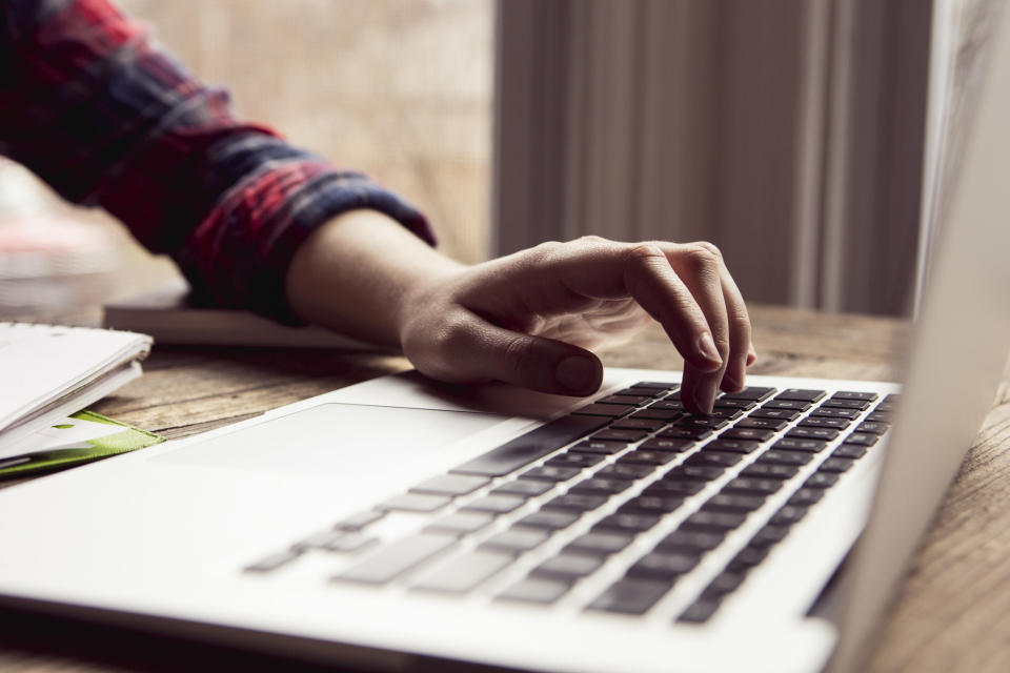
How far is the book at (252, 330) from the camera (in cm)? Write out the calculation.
Edge pixels: (103, 319), (377, 349)
Real size ≈ 25.0 cm
Apparent size = √((377 − 103)² + (349 − 319)²) = 276 px
Focal length ≈ 960 px
Depth = focal length × real size / apparent size = 960 × 25.0 / 276 = 87.0 cm
